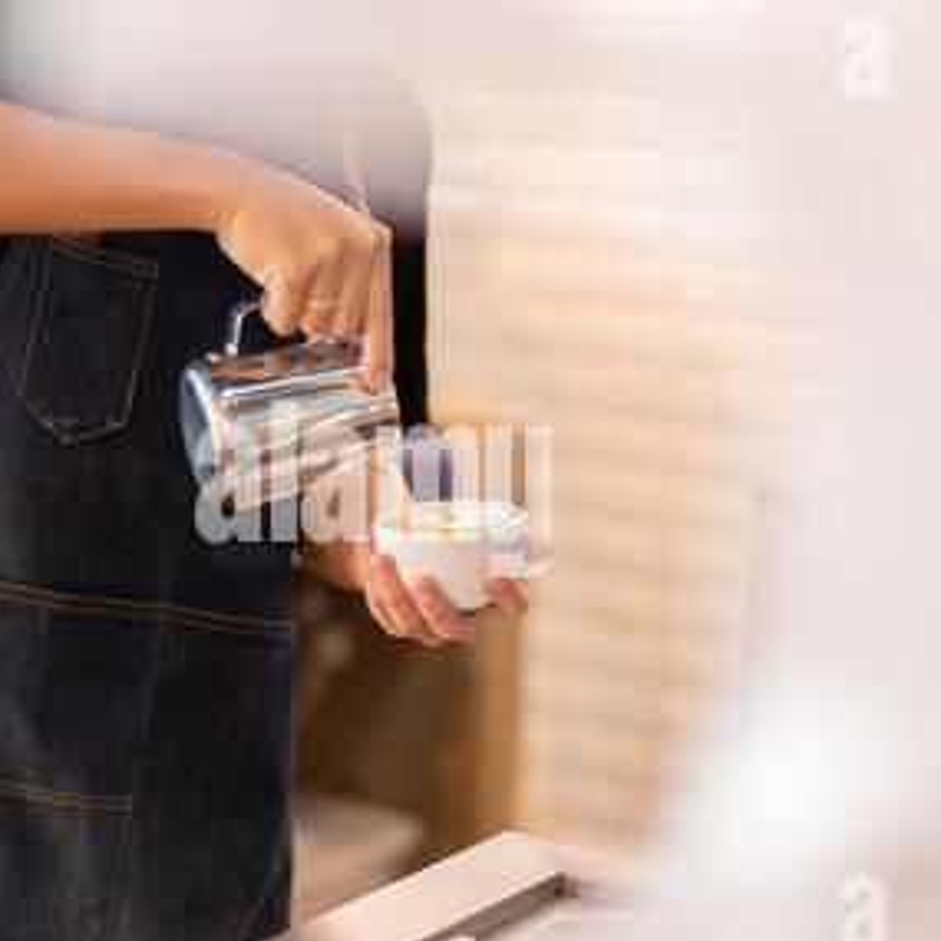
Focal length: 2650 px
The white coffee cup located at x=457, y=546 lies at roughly 1.44 m from the camera.
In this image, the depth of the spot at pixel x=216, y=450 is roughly 1.43 m.
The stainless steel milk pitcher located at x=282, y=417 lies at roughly 1.43 m from the camera.
